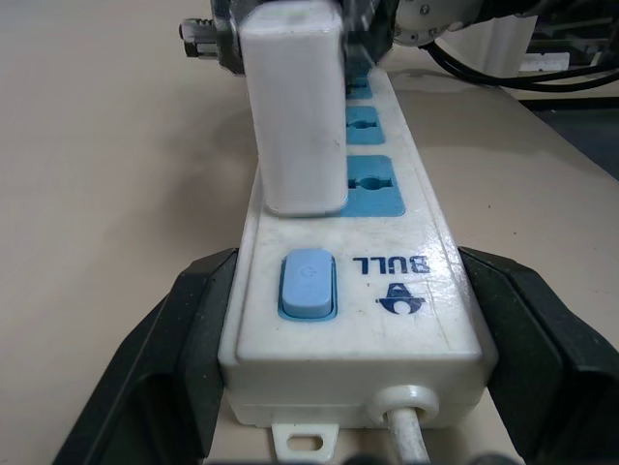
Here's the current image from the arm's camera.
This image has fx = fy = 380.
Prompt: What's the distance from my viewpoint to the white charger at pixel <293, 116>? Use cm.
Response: 8.4 cm

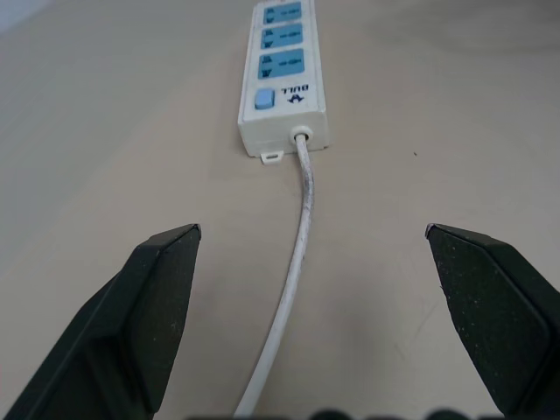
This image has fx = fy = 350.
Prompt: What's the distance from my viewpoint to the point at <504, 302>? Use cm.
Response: 6.9 cm

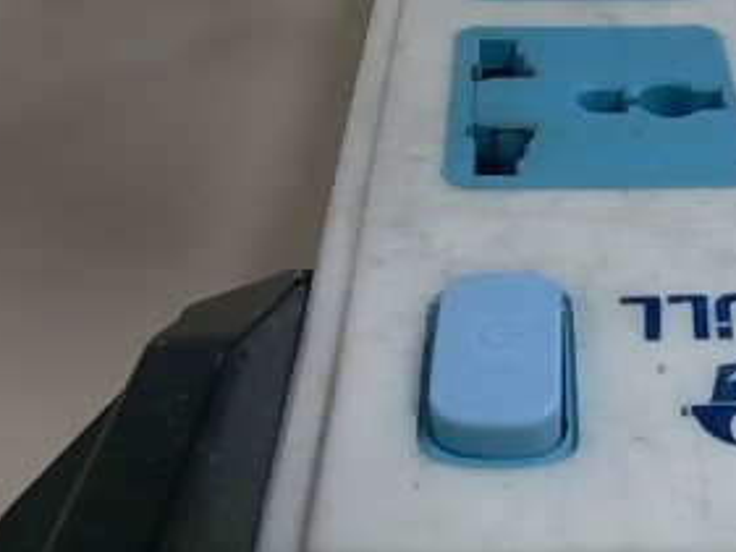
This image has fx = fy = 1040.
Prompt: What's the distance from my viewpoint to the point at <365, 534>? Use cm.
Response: 7.7 cm

